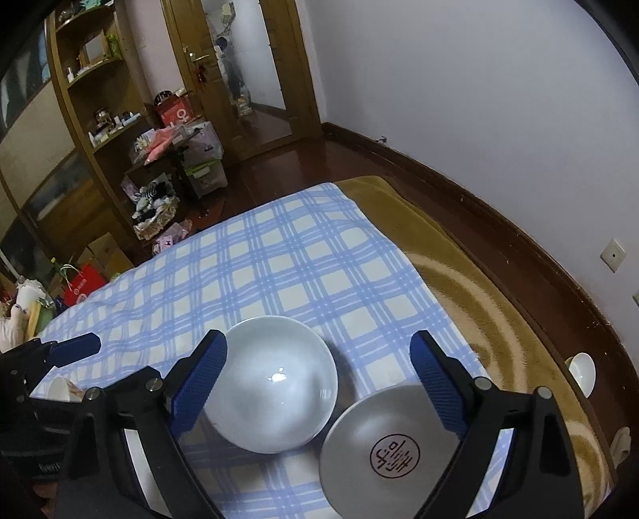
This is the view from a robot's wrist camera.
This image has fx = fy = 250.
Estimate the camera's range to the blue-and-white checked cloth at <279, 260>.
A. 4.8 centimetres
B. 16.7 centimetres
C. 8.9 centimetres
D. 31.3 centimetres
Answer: D
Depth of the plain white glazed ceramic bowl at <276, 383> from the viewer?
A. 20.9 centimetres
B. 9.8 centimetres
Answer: A
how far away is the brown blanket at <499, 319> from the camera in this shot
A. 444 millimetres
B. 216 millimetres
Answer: B
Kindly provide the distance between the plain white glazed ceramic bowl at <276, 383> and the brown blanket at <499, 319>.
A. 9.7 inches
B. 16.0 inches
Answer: A
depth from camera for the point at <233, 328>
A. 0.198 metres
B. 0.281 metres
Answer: A
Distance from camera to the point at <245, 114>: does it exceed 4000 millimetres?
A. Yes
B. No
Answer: B
